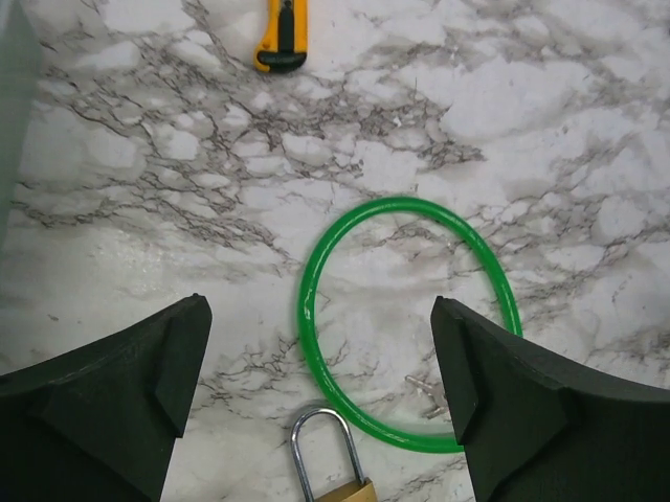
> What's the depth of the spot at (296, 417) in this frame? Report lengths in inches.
12.0 inches
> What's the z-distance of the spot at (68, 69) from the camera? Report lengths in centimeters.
26.9 centimeters
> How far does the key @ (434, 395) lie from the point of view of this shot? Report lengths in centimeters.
34.2 centimeters
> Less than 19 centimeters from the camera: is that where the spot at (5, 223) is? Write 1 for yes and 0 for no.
0
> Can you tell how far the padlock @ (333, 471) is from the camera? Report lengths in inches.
12.3 inches
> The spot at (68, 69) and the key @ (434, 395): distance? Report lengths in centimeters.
36.1 centimeters
